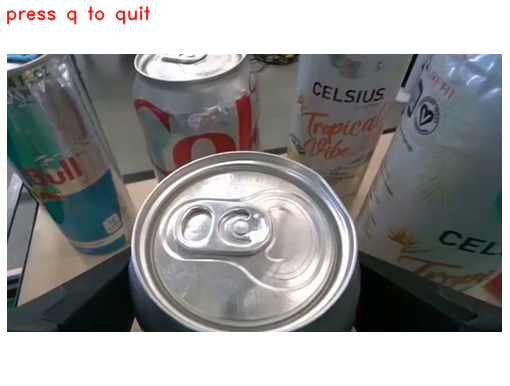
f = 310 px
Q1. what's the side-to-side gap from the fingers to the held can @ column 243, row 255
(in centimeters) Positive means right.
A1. -0.4

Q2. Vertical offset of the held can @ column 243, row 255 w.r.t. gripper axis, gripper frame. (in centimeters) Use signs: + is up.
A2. 1.8

